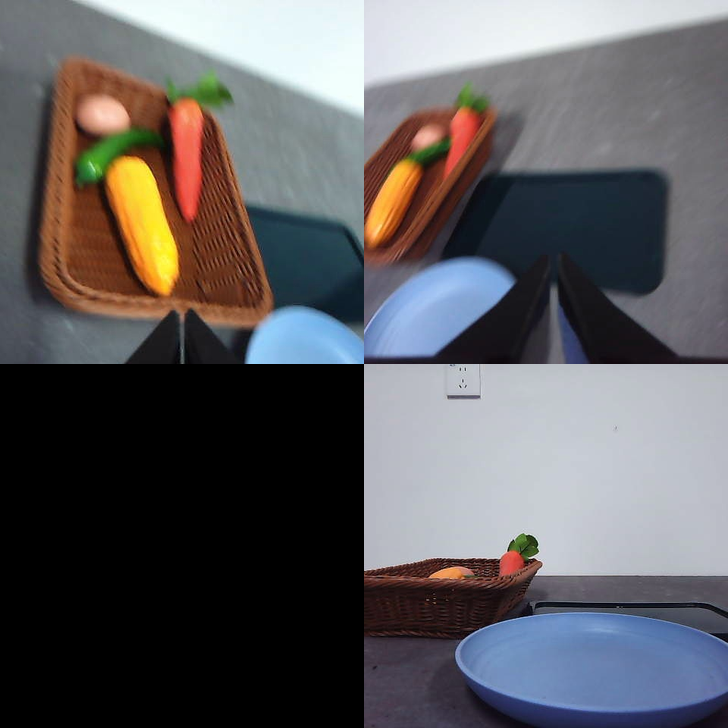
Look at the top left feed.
### Report the point-to-point distance between the corn at <141, 222> and the red-orange carrot at <186, 156>. [inches] Digits only.
5.1

### Identify the one closer to the camera: the corn at <141, 222> or the red-orange carrot at <186, 156>.
corn

### Give the true size of the red-orange carrot at <186, 156> along its longest axis. [inches] Digits only.
5.4

### Wider than 3.2 in? I mean the red-orange carrot at <186, 156>. Answer yes or no.
no

